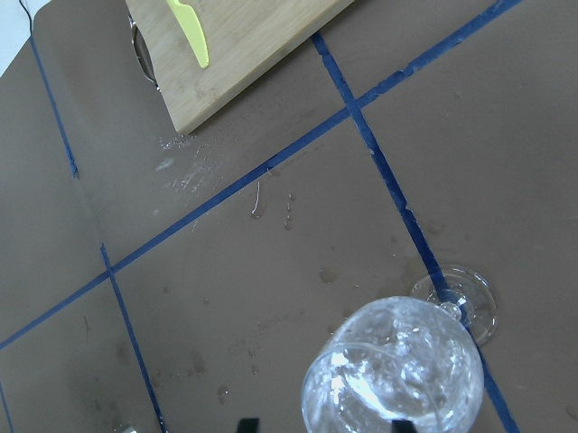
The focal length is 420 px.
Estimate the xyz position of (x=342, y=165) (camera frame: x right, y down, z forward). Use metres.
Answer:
(0.049, -0.046, 0.390)

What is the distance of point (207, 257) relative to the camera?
0.482 metres

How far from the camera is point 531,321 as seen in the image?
0.316 metres

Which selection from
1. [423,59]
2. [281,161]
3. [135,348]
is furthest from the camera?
[135,348]

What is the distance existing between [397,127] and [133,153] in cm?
34.5

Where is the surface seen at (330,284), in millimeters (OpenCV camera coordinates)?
(38, 67, 403)

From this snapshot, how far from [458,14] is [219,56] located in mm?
233

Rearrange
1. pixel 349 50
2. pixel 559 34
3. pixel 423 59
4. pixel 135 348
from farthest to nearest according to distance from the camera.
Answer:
pixel 135 348, pixel 349 50, pixel 423 59, pixel 559 34

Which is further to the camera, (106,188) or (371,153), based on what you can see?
(106,188)

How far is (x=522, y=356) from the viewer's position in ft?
1.050

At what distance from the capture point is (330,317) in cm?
40.4

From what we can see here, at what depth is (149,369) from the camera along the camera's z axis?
542mm

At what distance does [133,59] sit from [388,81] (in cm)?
34.0

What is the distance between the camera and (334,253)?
399 millimetres

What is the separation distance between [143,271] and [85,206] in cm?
14.6

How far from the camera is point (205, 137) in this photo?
474mm

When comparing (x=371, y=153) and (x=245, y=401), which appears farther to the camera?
(x=245, y=401)

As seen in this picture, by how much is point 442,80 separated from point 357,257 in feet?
0.551

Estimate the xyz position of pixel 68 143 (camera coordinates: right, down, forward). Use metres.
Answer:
(-0.326, -0.105, 0.612)

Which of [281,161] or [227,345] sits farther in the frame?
[227,345]

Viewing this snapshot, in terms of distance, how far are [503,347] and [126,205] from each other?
45.8 cm

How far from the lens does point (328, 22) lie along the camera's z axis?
389mm

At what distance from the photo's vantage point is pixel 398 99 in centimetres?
36.0
